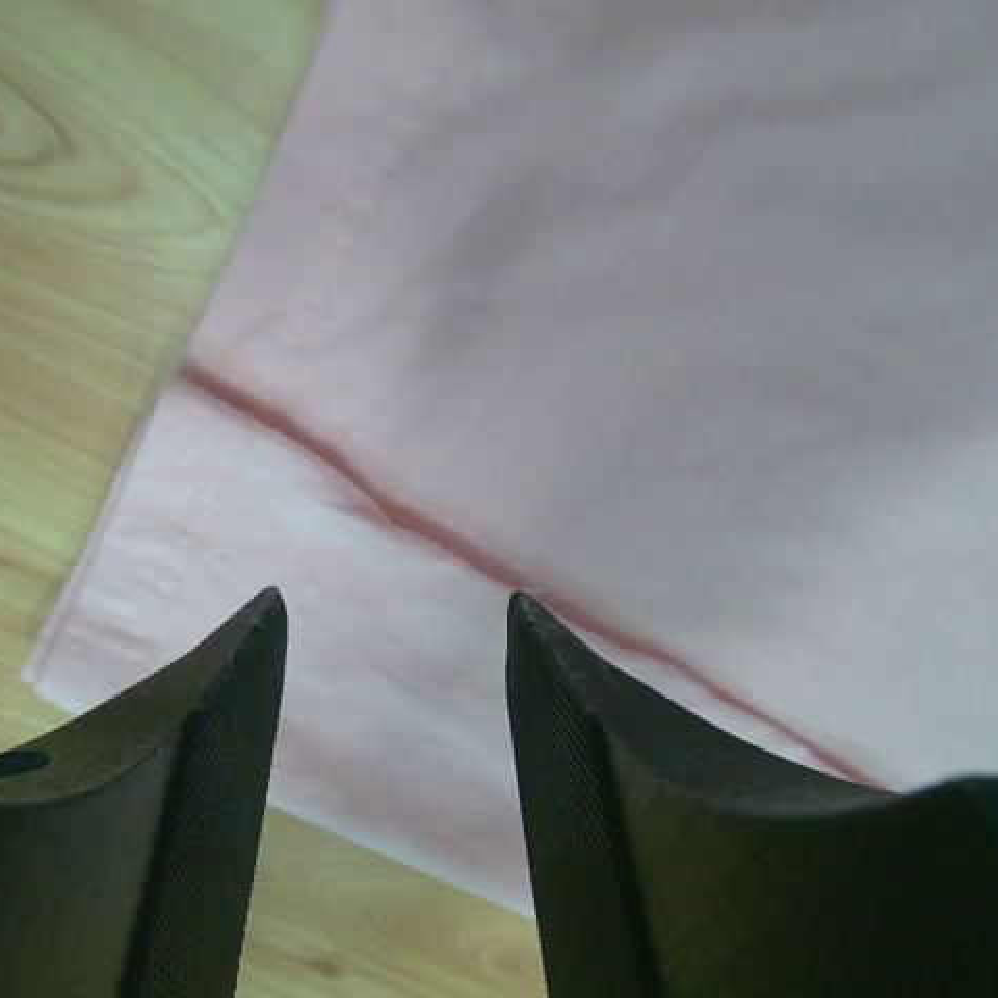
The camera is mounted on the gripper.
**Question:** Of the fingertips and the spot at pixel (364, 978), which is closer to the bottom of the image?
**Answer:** The spot at pixel (364, 978).

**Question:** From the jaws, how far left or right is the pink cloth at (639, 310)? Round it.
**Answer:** Right by 6 cm.

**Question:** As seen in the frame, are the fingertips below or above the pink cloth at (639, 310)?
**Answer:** Below.

